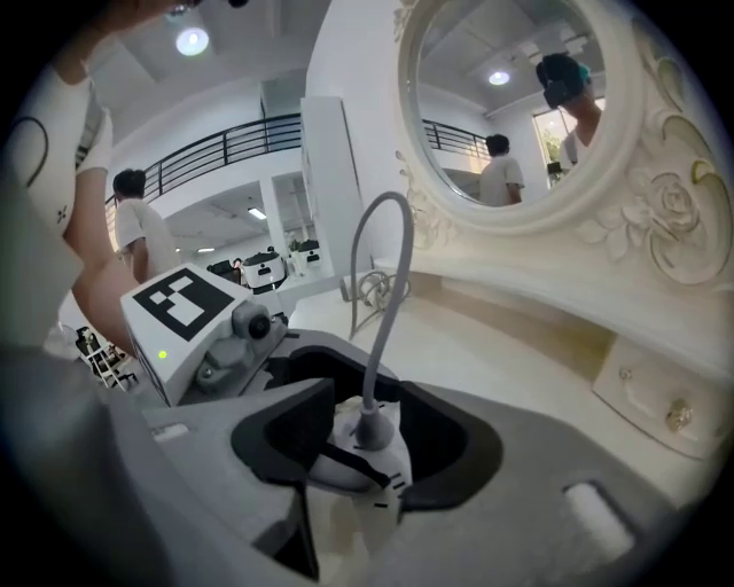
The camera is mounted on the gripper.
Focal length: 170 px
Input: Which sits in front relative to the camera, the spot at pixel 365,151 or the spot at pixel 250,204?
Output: spot at pixel 365,151
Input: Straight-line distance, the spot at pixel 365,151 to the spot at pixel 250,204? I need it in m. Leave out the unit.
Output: 3.876
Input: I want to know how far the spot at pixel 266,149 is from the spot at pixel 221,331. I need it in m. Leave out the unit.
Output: 4.028
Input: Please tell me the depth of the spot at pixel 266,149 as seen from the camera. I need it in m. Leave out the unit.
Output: 2.433
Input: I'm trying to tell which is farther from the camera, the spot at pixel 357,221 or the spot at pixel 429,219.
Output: spot at pixel 357,221
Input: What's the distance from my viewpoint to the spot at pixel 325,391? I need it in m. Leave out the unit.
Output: 0.090
